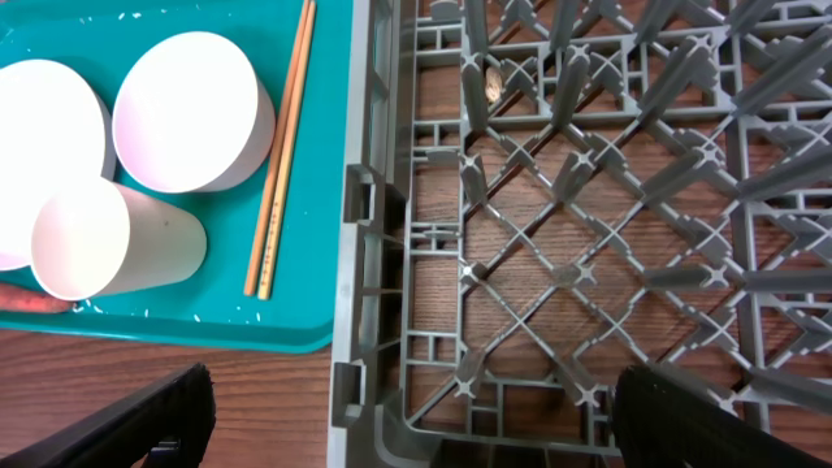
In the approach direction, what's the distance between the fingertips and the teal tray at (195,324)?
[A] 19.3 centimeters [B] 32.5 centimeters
[A]
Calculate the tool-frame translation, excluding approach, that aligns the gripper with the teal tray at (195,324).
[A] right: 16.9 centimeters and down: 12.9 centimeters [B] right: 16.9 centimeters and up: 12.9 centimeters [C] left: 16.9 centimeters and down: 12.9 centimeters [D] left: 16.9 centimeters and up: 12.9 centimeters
[C]
